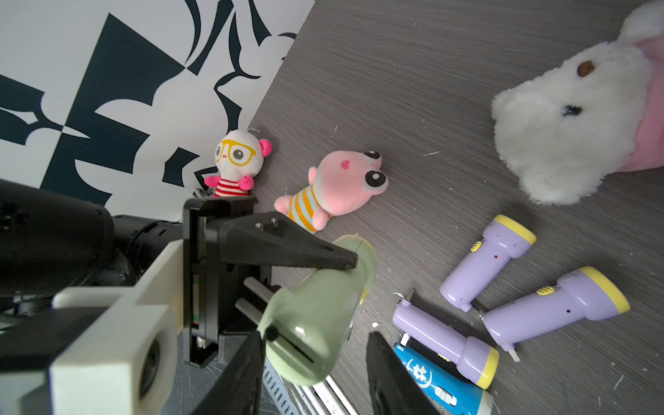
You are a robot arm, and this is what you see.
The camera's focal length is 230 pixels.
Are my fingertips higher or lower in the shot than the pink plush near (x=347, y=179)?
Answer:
Lower
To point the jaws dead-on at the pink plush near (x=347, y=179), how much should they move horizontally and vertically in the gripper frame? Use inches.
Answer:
Right by 1.5 inches, down by 1.1 inches
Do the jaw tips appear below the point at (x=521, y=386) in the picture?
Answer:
No
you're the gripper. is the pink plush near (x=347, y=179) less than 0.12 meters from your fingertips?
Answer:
No
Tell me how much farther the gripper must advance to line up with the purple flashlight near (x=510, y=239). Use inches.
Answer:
6.4 inches
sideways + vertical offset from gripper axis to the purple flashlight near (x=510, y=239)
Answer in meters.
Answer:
Right by 0.218 meters, down by 0.060 meters
